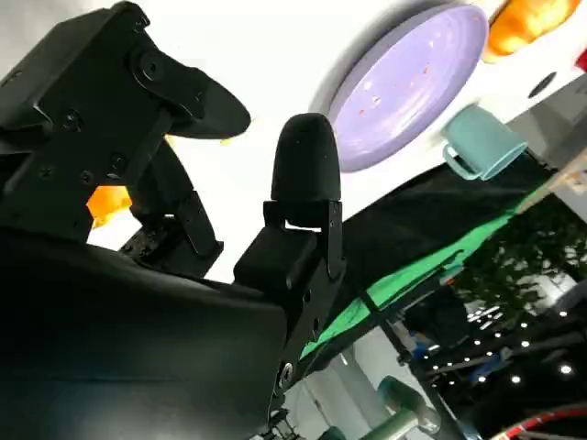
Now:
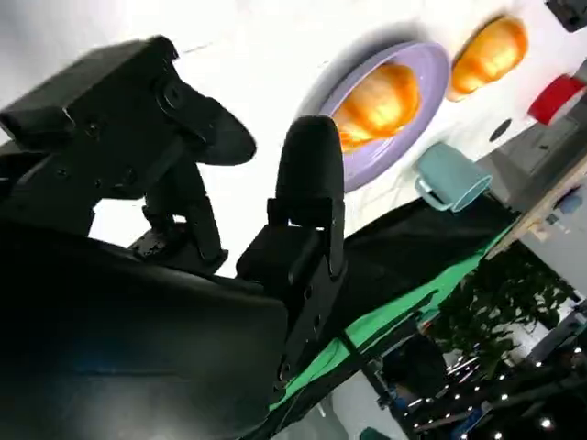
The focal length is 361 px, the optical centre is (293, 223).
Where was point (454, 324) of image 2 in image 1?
[478, 276]
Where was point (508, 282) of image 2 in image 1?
[538, 234]
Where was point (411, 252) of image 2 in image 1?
[436, 212]
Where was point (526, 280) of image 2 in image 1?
[558, 232]
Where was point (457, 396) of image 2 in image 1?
[477, 342]
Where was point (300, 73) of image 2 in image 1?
[317, 52]
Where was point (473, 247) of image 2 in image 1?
[502, 208]
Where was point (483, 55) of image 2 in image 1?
[528, 10]
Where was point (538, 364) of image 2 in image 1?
[563, 313]
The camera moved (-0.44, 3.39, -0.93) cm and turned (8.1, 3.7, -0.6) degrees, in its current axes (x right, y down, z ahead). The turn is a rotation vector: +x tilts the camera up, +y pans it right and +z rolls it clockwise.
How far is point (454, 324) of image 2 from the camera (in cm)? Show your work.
Match in image 1: (478, 276)
Lens distortion: small
Corrected for the turn = (478, 276) rotated by (-8.1, -3.7, 0.6) degrees = (454, 329)
Shift in y = 329 − 324 = 5 px, too small to triangulate
Estimated depth ≈ 363.9 cm
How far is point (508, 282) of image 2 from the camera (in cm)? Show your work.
Match in image 1: (538, 234)
Lens distortion: small
Corrected for the turn = (538, 234) rotated by (-8.1, -3.7, 0.6) degrees = (508, 287)
Shift in y = 287 − 282 = 5 px, too small to triangulate
Estimated depth ≈ 337.7 cm
